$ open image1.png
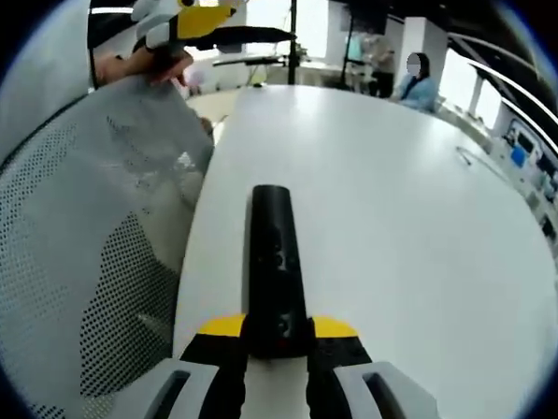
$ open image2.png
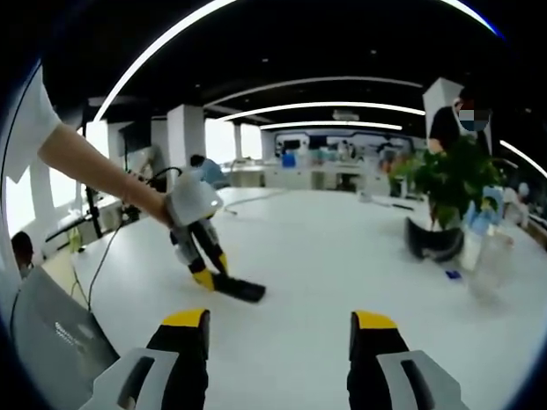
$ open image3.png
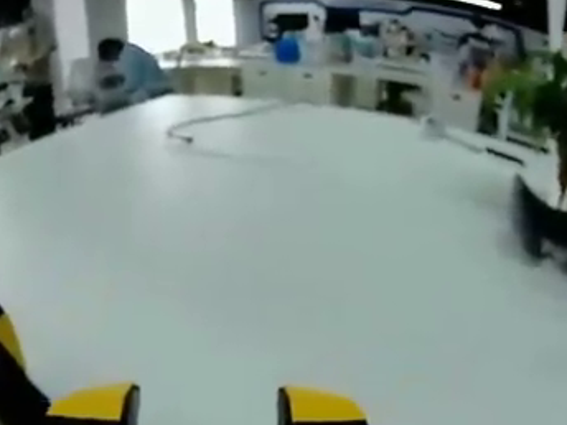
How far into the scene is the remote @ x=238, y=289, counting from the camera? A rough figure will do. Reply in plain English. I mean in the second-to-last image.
I'd estimate 29 cm.
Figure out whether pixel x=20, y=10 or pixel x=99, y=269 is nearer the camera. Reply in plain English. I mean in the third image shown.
Pretty sure it's pixel x=99, y=269.
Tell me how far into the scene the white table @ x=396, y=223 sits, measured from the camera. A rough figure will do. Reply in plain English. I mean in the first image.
Its depth is about 18 cm.
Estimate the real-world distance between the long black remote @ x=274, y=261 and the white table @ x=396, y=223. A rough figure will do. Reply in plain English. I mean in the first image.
14 cm or so.
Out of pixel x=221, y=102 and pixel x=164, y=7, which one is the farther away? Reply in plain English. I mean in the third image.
Pixel x=164, y=7 lies farther out.
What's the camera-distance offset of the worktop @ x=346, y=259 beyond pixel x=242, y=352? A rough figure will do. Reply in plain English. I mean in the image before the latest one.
My estimate is 20 cm.
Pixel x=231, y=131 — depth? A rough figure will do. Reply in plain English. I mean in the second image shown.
It's about 468 cm away.
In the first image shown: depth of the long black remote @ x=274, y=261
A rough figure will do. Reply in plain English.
Its depth is about 12 cm.
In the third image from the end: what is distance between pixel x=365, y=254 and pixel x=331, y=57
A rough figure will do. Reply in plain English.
~348 cm
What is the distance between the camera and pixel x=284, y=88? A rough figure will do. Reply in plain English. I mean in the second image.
About 319 cm from the camera.
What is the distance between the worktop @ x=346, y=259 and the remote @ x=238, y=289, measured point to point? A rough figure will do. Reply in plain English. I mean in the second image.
Around 24 cm.
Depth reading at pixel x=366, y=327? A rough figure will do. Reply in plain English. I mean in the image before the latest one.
That's 8 cm.
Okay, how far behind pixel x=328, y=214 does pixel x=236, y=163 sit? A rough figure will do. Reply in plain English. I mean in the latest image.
About 15 cm further away.
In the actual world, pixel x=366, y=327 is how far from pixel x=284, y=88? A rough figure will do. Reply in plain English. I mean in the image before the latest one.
~394 cm
